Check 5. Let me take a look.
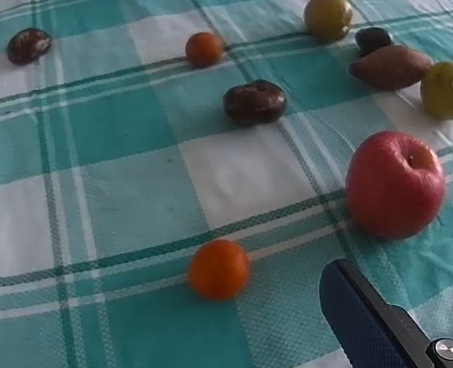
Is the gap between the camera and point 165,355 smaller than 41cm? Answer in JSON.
{"value": true}
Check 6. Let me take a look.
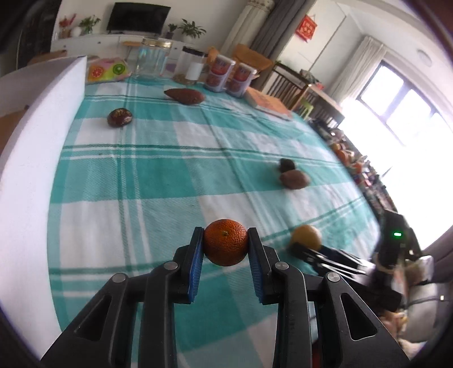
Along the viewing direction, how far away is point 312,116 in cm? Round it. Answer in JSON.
{"value_cm": 290}
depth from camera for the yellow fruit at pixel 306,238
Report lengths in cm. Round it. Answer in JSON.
{"value_cm": 22}
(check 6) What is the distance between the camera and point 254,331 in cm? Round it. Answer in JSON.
{"value_cm": 14}
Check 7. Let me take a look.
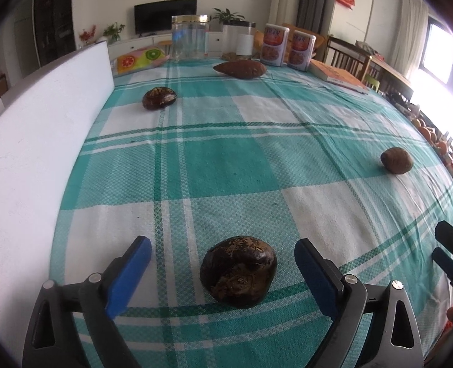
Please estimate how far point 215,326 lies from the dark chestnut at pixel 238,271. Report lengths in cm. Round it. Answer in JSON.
{"value_cm": 4}
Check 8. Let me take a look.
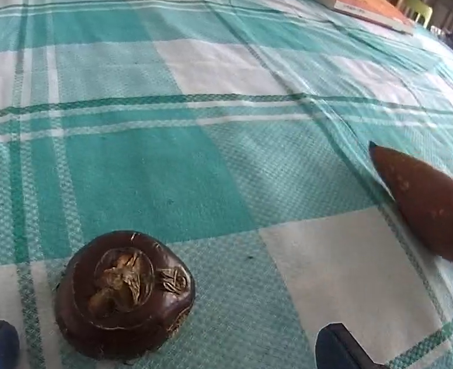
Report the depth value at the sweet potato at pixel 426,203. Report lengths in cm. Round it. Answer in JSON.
{"value_cm": 17}
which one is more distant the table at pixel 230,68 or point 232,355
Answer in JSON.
{"value": "table at pixel 230,68"}
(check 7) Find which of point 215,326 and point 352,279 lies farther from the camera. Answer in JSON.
{"value": "point 215,326"}
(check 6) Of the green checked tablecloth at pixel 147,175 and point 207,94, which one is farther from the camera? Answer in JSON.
{"value": "point 207,94"}
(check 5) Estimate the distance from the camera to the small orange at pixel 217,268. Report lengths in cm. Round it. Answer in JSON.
{"value_cm": 22}
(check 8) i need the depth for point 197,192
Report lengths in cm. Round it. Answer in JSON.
{"value_cm": 16}
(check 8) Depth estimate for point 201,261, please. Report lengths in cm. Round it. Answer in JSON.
{"value_cm": 14}
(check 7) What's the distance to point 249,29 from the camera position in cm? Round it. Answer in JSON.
{"value_cm": 35}
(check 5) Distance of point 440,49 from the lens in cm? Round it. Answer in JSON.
{"value_cm": 40}
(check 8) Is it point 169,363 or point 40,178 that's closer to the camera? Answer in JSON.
{"value": "point 169,363"}
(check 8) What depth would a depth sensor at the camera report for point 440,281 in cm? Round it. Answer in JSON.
{"value_cm": 17}
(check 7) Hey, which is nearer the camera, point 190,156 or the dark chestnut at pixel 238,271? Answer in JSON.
{"value": "dark chestnut at pixel 238,271"}
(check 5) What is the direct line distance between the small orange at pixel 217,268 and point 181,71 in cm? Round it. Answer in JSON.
{"value_cm": 20}
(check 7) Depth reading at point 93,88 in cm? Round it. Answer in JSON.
{"value_cm": 18}
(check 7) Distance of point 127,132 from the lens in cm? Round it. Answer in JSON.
{"value_cm": 19}
